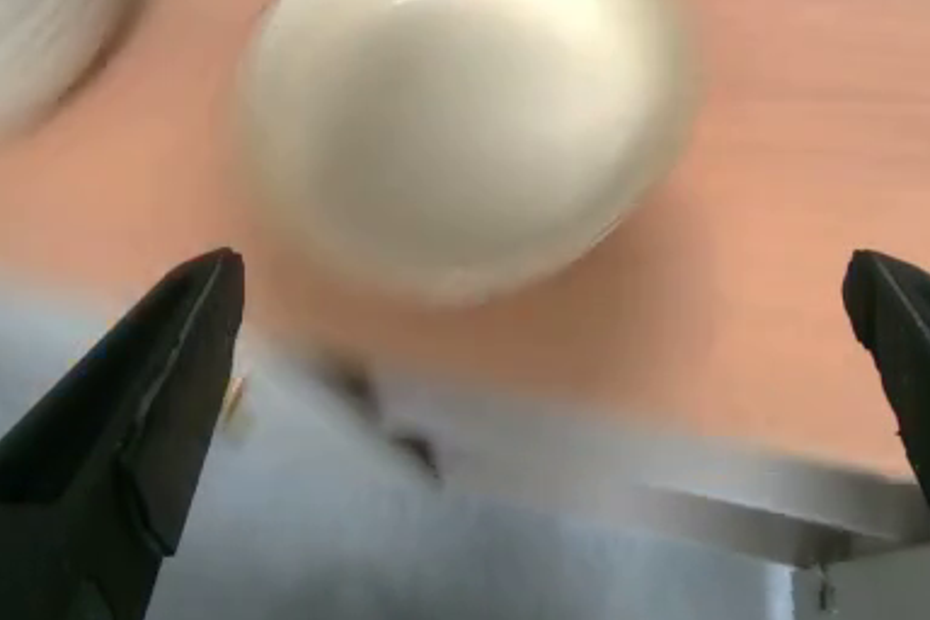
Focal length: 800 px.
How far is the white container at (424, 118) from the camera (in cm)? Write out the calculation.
True span ≈ 14.9 cm
Edge pixels: (256, 196), (674, 3)
Span in the image = √((674 - 256)² + (196 - 3)²) = 460 px
Distance = focal length × true span / span in the image = 800 × 14.9 / 460 = 25.9 cm
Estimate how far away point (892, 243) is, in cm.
23.7
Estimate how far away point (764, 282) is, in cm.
23.8
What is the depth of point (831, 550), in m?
0.716
